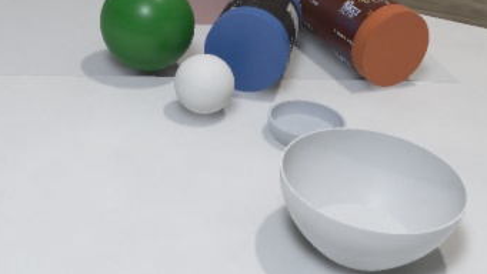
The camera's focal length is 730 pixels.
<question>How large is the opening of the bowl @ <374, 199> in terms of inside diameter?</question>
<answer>0.097m</answer>
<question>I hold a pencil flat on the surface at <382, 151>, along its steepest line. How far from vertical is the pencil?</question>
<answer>17 degrees</answer>
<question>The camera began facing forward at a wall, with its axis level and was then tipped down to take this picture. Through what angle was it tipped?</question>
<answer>30 degrees</answer>
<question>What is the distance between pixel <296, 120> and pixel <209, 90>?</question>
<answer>0.066m</answer>
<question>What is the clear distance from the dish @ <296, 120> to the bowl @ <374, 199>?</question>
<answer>0.042m</answer>
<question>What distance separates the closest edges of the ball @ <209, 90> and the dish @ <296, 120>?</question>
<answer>0.026m</answer>
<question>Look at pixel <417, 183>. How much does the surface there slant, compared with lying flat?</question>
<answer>63 degrees</answer>
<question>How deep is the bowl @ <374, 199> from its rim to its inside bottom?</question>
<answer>0.038m</answer>
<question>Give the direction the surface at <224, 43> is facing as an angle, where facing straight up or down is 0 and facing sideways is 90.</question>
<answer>90 degrees</answer>
